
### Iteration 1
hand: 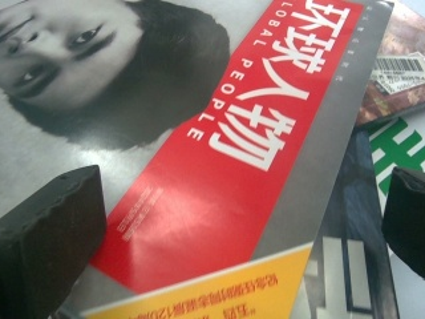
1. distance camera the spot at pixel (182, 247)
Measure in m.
0.082 meters or so.

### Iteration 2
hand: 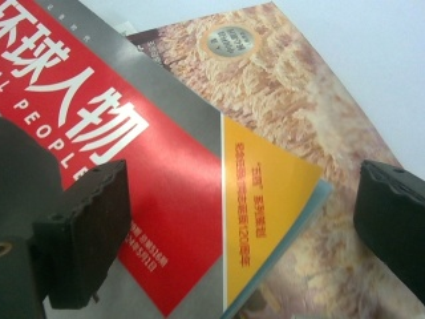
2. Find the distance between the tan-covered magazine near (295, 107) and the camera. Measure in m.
0.126 meters or so.
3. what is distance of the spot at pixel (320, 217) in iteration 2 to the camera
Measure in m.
Maybe 0.102 meters.
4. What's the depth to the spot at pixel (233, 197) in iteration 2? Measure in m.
Depth: 0.101 meters.
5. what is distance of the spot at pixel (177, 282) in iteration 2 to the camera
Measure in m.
Somewhere near 0.093 meters.
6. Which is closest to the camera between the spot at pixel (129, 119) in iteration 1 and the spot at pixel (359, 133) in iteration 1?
the spot at pixel (129, 119) in iteration 1
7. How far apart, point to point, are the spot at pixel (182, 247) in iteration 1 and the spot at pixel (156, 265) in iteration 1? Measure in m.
I'd say 0.008 meters.
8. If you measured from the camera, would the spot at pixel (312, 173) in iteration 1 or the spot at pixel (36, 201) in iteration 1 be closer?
The spot at pixel (36, 201) in iteration 1, it seems.
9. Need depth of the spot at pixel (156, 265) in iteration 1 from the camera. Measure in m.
It's about 0.080 meters away.
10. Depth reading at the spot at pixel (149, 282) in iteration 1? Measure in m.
The spot at pixel (149, 282) in iteration 1 sits about 0.077 meters away.
